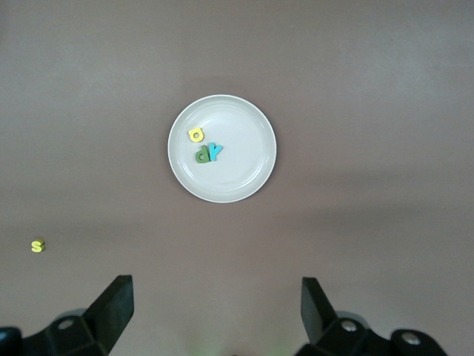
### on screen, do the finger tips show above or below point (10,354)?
Above.

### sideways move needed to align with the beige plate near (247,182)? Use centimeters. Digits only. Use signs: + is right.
3.2

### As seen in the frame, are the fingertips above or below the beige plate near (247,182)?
Below.

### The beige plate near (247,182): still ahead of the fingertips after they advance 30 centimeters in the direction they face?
Yes.

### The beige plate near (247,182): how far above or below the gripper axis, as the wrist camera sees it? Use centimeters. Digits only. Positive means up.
0.9

